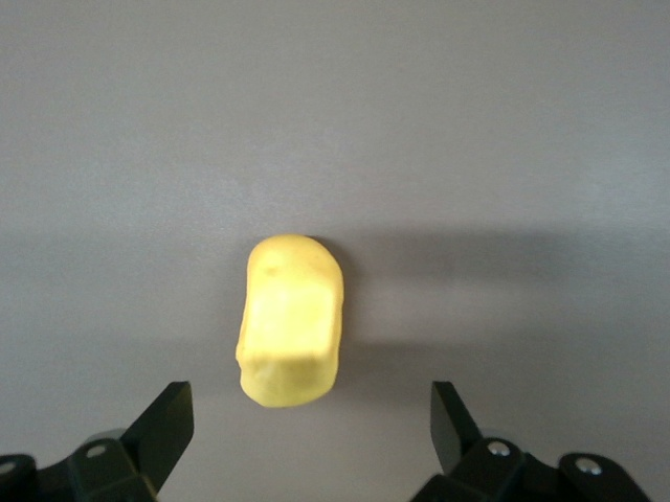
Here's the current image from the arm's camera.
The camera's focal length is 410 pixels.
How should the jaws travel relative to themselves to get to the potato (mm)? A rough figure will do.
Answer:
Left by 12 mm; up by 30 mm; forward by 26 mm
